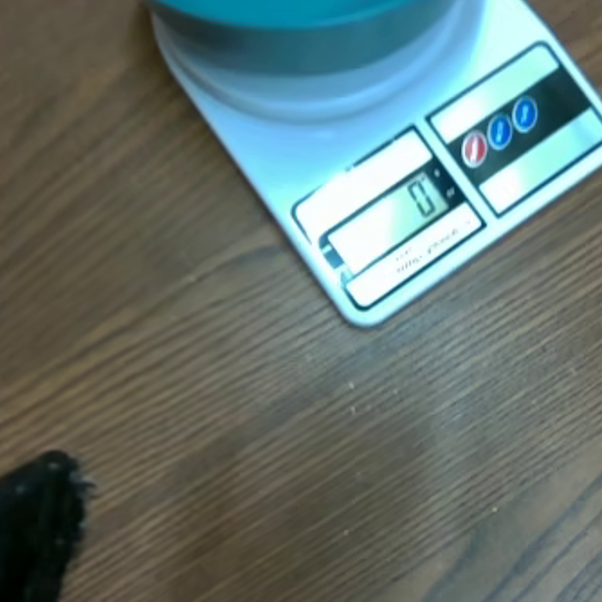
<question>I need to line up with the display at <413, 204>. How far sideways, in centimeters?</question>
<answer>Best guess: 2.4 cm right.</answer>
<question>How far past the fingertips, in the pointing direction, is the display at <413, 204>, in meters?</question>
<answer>0.173 m along the approach axis.</answer>
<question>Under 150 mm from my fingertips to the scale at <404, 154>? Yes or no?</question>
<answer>no</answer>
